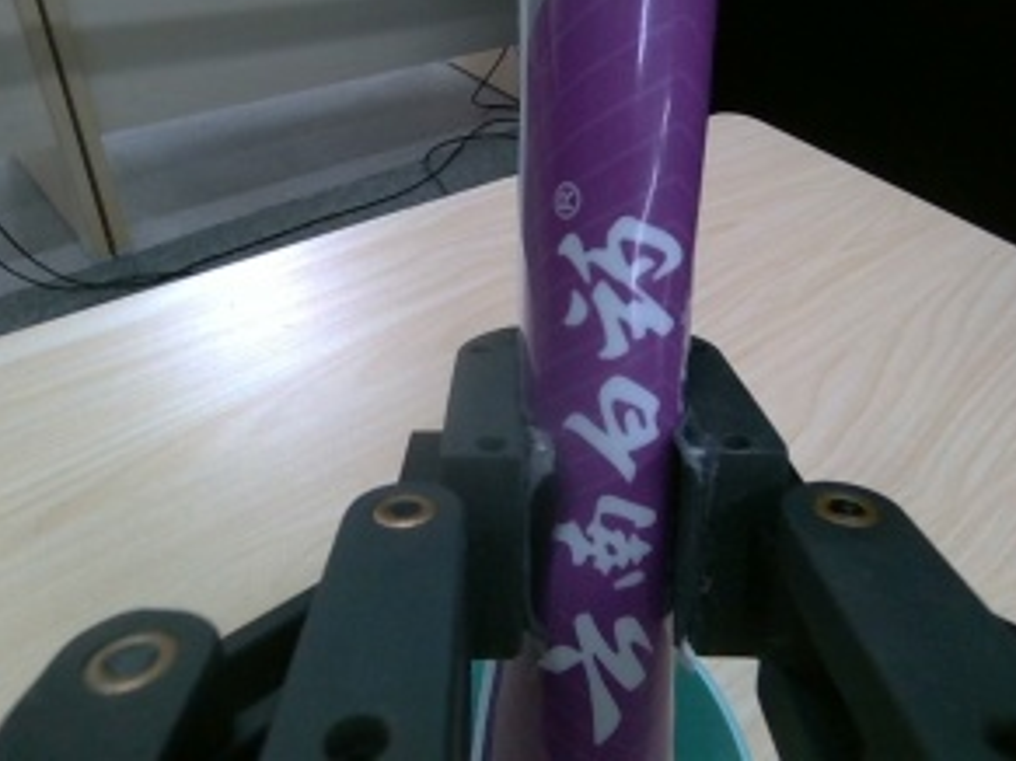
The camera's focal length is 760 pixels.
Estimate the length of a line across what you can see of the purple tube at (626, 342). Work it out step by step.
Real span ≈ 1.7 cm
Opposite edges: (530, 338), (687, 345)
Apparent span = sqrt((687 - 530)^2 + (345 - 338)^2) = 157 px
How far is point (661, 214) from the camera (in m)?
0.079
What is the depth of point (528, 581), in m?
0.082
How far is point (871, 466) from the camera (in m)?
0.323
